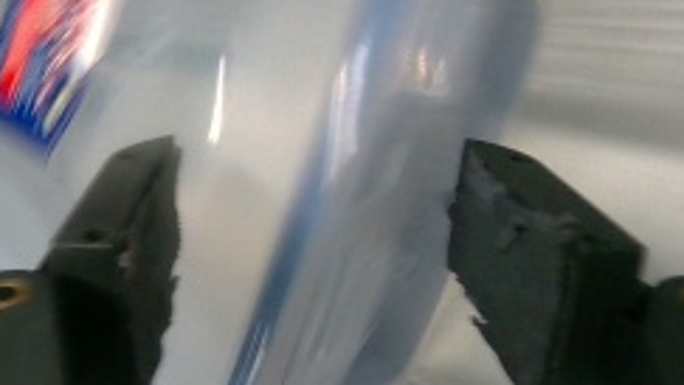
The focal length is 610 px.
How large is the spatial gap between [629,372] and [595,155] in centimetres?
10.9

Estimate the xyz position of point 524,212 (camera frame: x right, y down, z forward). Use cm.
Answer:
(2.3, 0.2, 8.3)

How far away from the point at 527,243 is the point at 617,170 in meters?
0.099

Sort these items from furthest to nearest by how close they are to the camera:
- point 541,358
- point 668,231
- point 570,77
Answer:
point 570,77 > point 668,231 > point 541,358

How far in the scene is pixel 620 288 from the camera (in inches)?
3.00

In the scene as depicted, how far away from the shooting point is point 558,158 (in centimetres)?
17.6

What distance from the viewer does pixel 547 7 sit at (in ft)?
0.689

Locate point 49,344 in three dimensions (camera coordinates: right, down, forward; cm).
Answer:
(-2.9, 1.5, 5.8)

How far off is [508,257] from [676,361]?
0.025 metres

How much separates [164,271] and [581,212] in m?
0.056

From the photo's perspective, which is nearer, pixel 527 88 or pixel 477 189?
pixel 477 189

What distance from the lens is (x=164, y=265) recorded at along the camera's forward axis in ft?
0.279

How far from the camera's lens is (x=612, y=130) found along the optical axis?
17.6 centimetres

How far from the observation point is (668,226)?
15.6 centimetres

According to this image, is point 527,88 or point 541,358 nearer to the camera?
point 541,358

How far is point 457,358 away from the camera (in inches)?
6.13

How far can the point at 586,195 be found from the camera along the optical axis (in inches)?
6.60

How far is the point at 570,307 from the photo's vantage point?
76mm

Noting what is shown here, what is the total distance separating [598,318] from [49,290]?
6.4 centimetres

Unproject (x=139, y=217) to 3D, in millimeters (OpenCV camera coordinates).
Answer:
(-26, 3, 76)

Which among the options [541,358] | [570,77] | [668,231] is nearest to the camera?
[541,358]

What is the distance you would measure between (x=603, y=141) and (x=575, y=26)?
0.153 ft

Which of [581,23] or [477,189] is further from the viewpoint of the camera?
[581,23]
